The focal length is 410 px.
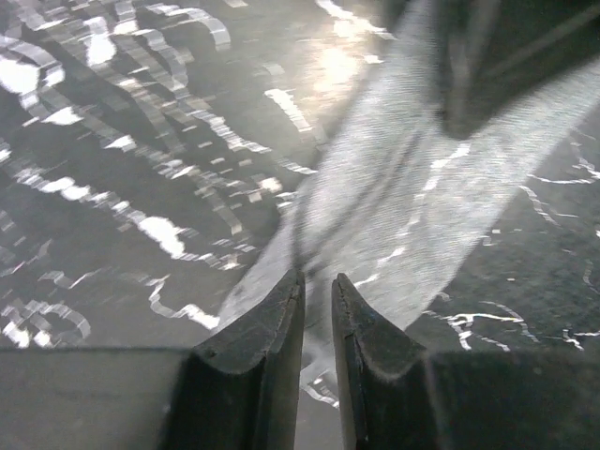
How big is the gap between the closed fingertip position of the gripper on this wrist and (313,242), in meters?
0.064

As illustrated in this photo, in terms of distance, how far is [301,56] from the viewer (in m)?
0.202

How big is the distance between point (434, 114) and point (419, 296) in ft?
0.318

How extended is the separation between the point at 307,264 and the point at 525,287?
4.85 inches

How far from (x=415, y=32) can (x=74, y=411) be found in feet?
0.667

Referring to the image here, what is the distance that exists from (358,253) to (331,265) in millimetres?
16

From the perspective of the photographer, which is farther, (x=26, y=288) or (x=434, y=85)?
(x=26, y=288)

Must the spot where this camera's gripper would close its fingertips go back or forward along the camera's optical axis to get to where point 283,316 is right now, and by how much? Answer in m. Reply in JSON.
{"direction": "back", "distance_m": 0.050}

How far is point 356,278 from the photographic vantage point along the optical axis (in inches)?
8.50

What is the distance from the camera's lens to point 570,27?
130 mm

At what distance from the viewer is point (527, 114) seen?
0.189 metres

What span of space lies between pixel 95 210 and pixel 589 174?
26.8 cm

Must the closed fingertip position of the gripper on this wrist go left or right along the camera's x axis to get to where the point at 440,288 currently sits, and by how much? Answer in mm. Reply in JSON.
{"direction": "right", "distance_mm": 72}

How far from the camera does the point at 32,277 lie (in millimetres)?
251

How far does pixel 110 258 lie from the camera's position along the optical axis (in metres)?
0.242

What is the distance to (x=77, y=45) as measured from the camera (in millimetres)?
213

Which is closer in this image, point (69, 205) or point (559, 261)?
point (559, 261)

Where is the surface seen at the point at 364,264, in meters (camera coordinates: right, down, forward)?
(0.034, 0.021, 0.214)

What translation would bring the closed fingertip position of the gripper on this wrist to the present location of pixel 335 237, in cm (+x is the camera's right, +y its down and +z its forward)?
(1.2, -1.3, 6.1)

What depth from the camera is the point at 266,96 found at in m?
0.209

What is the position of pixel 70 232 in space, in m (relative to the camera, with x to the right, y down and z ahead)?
(-0.132, 0.004, 0.240)

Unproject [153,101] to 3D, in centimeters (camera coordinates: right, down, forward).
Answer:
(-7.6, -6.4, 21.6)

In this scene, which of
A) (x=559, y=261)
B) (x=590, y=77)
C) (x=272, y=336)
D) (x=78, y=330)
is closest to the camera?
(x=272, y=336)

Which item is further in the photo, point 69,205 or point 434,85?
point 69,205

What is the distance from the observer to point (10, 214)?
9.51 inches

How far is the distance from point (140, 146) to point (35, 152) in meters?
0.061

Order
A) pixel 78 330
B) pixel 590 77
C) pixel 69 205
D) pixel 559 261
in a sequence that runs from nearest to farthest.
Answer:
pixel 590 77 → pixel 559 261 → pixel 69 205 → pixel 78 330
